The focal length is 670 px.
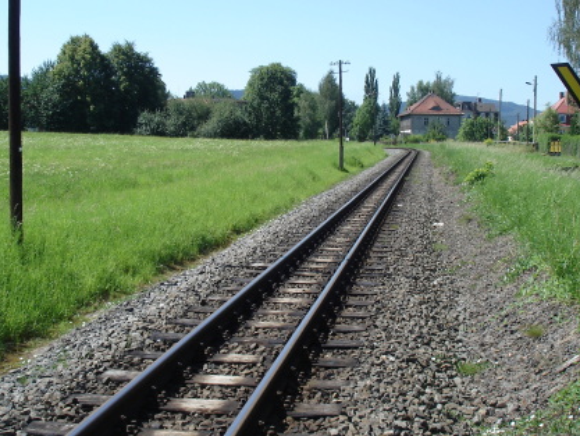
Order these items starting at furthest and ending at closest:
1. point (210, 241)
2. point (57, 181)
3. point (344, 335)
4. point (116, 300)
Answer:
1. point (57, 181)
2. point (210, 241)
3. point (116, 300)
4. point (344, 335)

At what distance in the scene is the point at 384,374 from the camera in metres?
5.78

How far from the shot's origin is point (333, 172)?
34.8 m

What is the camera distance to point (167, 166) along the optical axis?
3116cm

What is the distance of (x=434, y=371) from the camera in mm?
5915

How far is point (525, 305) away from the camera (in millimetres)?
7416

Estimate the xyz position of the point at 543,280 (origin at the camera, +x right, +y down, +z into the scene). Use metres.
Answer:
(3.00, 0.74, 7.79)

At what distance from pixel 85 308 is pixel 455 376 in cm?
484

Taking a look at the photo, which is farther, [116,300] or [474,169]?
[474,169]

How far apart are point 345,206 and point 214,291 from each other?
9618 mm

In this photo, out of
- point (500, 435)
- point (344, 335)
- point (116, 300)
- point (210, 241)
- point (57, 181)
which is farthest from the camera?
point (57, 181)

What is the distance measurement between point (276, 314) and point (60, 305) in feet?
8.57

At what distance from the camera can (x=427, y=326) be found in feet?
23.9

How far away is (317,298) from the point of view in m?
7.97

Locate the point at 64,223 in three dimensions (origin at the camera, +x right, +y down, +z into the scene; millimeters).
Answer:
(-3924, 101, 11810)

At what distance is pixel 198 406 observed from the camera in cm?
502

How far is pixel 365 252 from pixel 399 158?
45043mm

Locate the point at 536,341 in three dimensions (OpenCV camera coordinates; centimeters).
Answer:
(235, 118, 628)

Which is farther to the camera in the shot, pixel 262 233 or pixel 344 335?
pixel 262 233

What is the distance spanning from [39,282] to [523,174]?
43.2 feet

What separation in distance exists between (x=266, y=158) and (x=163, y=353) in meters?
33.1

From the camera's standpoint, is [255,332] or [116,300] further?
[116,300]

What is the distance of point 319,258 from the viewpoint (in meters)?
11.3
